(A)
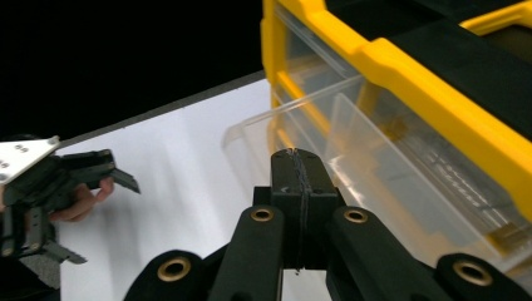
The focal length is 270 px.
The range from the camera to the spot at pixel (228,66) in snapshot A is 1.15 metres.
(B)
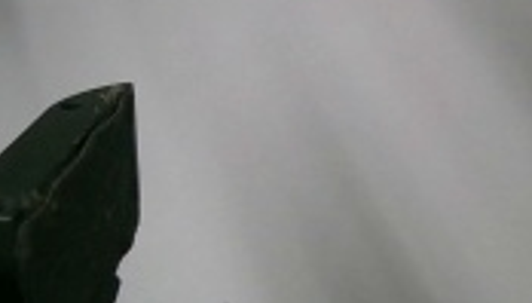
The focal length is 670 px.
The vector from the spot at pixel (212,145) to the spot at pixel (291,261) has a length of 0.04 metres.
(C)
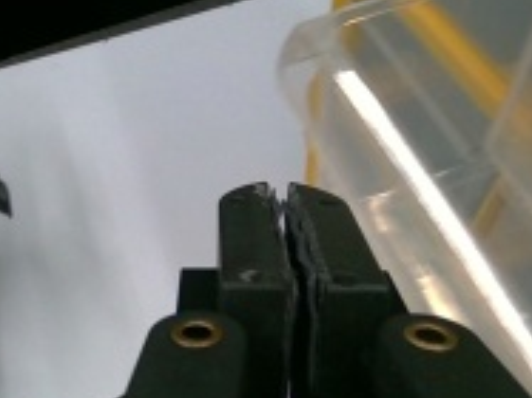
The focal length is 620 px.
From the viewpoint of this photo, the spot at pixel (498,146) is 0.23 metres away.
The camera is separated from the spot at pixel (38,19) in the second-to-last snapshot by 0.23 metres.
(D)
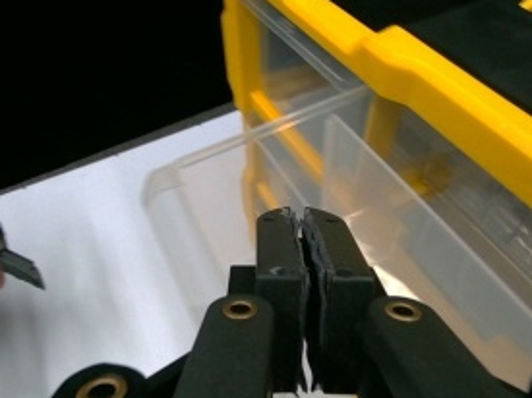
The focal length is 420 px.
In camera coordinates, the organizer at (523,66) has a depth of 0.14 metres.
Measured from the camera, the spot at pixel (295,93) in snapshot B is 0.20 metres away.
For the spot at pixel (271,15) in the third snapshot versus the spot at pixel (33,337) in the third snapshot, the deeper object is the spot at pixel (271,15) in the third snapshot.
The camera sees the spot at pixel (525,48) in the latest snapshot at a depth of 0.15 metres.
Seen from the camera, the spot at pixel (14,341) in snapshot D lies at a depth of 0.41 metres.
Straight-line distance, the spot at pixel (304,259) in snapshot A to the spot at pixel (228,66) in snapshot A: 1.15 metres.
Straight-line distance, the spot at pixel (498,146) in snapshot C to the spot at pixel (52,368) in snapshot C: 0.30 metres.
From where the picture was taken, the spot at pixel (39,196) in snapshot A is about 0.30 metres away.
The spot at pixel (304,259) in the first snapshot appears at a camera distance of 0.08 metres.
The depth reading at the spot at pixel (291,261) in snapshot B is 0.18 metres.
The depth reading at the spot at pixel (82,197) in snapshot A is 0.37 metres.
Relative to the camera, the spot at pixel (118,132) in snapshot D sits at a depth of 1.11 metres.
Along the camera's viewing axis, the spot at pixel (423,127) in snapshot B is 0.19 metres out.
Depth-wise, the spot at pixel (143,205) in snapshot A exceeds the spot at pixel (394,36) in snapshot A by 0.29 metres.
